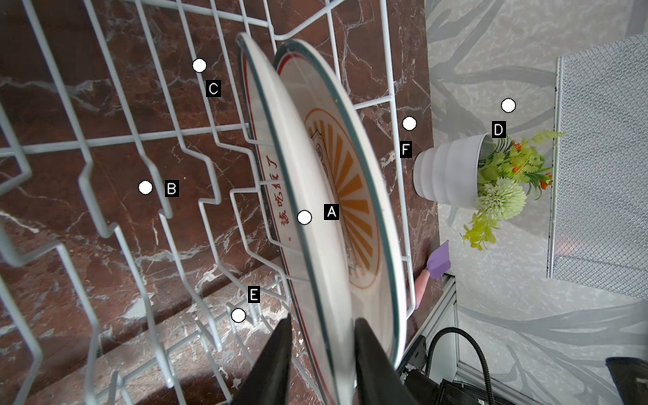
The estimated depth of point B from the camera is 0.176m.
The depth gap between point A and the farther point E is 0.171m.
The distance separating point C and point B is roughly 0.106m.
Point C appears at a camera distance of 0.196m.
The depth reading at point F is 0.443m.
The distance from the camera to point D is 0.469m.
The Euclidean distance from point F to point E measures 0.415m.
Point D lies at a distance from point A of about 0.594m.
